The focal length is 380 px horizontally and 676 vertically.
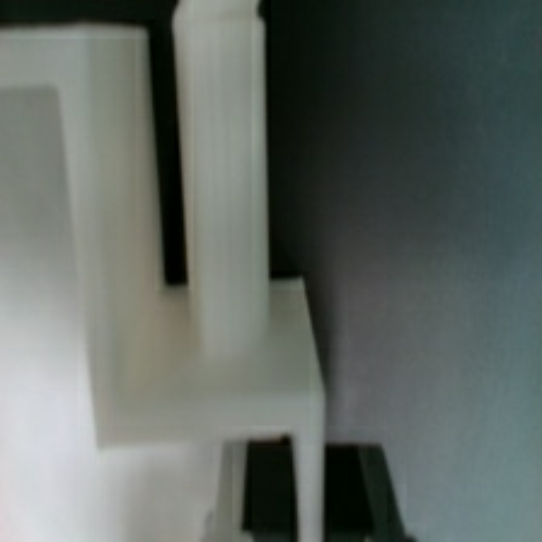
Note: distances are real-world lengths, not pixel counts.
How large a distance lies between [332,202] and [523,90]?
4.3 centimetres

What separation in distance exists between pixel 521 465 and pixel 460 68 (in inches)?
2.40

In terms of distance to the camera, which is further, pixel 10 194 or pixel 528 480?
pixel 528 480

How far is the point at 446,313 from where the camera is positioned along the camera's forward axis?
0.296ft

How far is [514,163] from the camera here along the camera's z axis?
85mm

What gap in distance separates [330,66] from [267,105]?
14 mm

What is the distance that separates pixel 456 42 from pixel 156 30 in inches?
2.42

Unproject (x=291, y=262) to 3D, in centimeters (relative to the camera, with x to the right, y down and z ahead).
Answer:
(0.4, -0.1, 8.7)

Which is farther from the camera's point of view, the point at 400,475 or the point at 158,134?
the point at 400,475

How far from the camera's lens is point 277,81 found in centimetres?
7.9

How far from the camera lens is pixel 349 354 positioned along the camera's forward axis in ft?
0.299

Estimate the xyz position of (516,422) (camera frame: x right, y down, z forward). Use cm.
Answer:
(6.1, 2.2, 9.7)

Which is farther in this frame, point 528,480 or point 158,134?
point 528,480

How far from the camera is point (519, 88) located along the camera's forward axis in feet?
0.269

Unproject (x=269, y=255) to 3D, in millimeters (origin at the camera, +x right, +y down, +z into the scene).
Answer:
(-1, -1, 86)

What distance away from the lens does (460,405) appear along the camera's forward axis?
0.312 ft

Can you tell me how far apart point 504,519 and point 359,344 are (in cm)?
5.1

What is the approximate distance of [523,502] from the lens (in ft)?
0.333

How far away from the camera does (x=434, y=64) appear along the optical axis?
80mm

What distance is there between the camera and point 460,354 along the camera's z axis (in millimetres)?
92

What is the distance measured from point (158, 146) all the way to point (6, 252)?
0.035m
